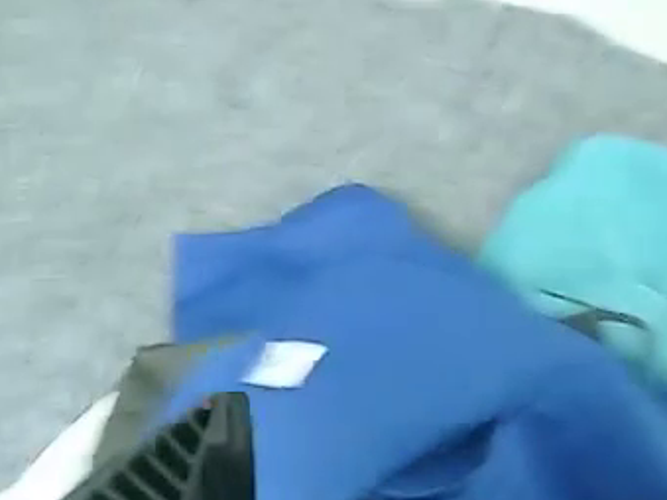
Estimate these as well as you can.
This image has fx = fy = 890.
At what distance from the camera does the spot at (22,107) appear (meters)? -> 0.347 m
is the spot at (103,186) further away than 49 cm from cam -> no
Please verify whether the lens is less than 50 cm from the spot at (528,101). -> yes
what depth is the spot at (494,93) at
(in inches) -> 14.8 in
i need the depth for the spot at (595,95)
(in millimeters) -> 380 mm
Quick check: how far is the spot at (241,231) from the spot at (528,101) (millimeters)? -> 136 mm
